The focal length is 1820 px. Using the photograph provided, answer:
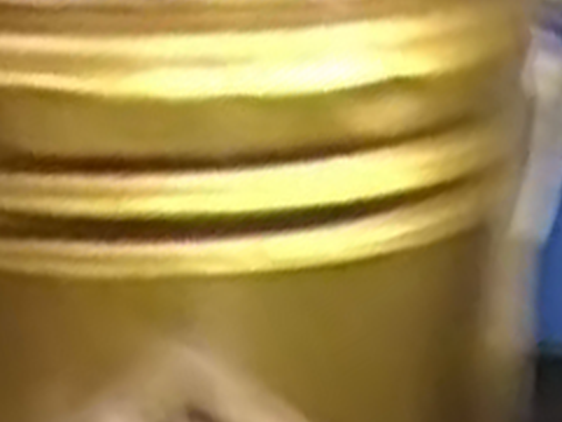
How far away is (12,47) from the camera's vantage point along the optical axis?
0.672m

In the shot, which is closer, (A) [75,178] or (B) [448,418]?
(A) [75,178]

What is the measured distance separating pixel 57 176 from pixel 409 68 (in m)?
0.142

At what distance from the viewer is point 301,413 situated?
75.0cm

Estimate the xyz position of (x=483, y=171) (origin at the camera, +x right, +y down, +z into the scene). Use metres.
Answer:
(0.085, -0.017, 0.764)

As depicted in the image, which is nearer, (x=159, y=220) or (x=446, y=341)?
(x=159, y=220)

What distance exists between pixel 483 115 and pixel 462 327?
0.094m

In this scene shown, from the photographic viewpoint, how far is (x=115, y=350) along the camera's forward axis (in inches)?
28.17

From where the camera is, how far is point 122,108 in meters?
0.686

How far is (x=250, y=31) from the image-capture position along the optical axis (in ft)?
2.258

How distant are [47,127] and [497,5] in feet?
0.631

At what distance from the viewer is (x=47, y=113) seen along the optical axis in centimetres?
68.4

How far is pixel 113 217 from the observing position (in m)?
0.700

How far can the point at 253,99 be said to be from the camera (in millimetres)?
695

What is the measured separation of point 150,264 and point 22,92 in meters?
0.082

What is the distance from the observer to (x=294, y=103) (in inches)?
27.53

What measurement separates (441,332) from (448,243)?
0.125 feet

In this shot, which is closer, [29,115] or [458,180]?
[29,115]

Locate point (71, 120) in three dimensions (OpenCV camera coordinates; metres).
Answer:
(-0.078, -0.034, 0.686)

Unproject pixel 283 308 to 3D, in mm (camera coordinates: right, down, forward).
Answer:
(1, 39, 729)

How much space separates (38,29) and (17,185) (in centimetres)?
6.2
